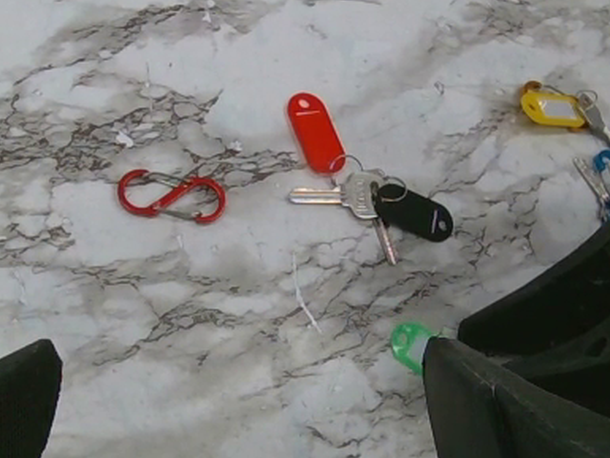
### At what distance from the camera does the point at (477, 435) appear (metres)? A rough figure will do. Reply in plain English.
The depth is 0.11 m.

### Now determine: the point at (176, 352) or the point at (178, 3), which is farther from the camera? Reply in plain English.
The point at (178, 3) sits farther back.

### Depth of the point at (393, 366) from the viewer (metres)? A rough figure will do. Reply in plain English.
Looks like 0.31 m.

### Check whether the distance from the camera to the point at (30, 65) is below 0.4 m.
Yep

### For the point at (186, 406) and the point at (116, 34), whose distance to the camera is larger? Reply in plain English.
The point at (116, 34), I'd say.

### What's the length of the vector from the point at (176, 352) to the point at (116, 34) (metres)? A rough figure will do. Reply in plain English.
About 0.16 m.

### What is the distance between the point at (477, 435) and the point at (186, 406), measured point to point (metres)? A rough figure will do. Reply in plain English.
Roughly 0.18 m in a straight line.

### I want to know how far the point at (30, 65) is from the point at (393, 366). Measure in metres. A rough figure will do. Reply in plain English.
0.23 m or so.

